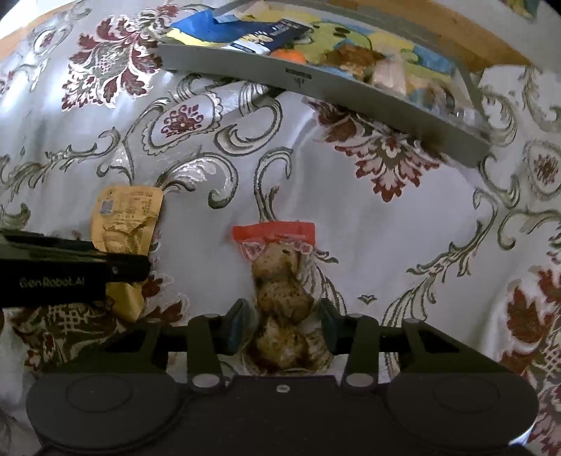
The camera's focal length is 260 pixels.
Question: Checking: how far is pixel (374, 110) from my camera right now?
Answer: About 19.8 centimeters.

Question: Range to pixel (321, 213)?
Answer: About 19.8 centimeters.

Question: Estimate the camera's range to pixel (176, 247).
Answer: About 18.3 centimeters.

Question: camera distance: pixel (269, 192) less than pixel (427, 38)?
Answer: Yep.

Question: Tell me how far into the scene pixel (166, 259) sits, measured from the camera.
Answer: About 18.0 centimeters.

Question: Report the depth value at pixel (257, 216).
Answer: About 19.4 centimeters.

